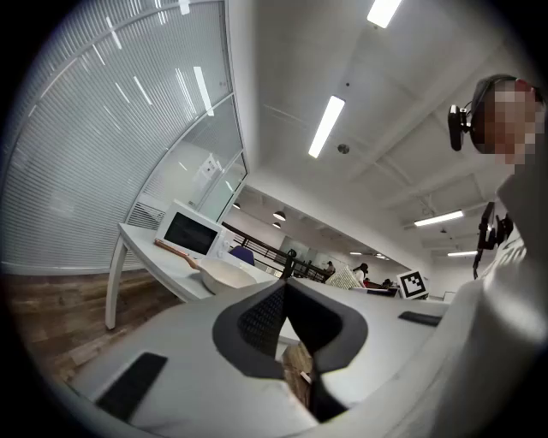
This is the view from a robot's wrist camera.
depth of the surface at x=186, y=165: 1.24m
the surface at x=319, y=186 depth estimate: 3.37m
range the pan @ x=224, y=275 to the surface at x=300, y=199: 2.87m
